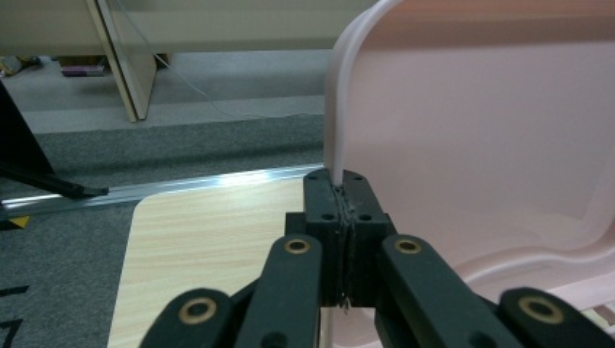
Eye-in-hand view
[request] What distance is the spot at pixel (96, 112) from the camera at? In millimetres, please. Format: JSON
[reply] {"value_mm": 1534}
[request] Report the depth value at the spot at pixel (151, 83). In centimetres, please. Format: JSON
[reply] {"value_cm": 173.0}
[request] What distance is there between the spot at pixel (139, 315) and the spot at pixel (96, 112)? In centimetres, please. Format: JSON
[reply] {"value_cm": 159.5}
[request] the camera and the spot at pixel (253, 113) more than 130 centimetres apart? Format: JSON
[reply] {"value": true}
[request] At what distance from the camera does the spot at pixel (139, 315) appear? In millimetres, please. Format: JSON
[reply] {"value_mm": 280}
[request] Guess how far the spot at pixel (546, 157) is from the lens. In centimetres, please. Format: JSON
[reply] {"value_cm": 18.6}
